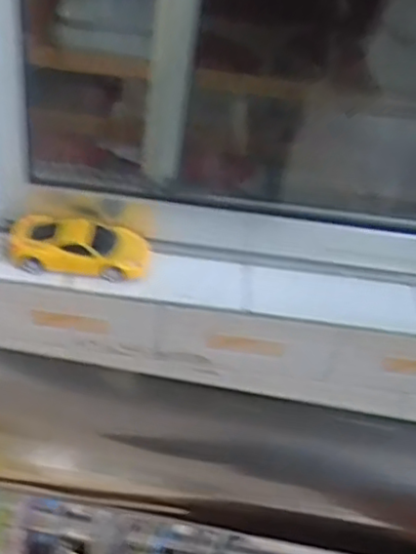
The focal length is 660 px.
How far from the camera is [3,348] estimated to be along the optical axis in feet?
3.26

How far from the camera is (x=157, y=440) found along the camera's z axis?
42.06 inches

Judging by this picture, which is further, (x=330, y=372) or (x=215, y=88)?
(x=215, y=88)

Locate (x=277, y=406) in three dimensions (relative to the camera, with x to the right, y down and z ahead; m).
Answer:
(0.106, 0.203, 1.027)

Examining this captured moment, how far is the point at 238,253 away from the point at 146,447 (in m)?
0.35

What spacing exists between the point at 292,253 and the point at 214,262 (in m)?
0.12

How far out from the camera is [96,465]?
1.08m

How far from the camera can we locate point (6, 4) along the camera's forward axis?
31.18 inches

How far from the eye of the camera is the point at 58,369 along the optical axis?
3.342ft

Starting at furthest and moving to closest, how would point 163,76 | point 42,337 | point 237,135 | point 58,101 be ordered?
1. point 237,135
2. point 58,101
3. point 42,337
4. point 163,76

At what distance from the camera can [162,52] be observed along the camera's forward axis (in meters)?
0.87

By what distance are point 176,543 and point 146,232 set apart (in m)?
0.52

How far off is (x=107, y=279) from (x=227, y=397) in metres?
0.27

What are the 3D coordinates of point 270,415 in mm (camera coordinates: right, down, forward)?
(97, 220, 1042)

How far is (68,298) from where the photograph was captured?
0.95 metres

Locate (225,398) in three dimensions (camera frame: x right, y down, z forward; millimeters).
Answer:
(25, 192, 1030)

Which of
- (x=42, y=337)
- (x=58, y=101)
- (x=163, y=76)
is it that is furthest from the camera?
(x=58, y=101)

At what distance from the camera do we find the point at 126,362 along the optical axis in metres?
1.01

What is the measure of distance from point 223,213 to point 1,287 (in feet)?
1.12

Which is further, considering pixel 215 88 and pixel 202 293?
pixel 215 88

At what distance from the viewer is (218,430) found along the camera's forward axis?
1.06 m

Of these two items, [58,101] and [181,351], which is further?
[58,101]

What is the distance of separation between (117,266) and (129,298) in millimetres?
53
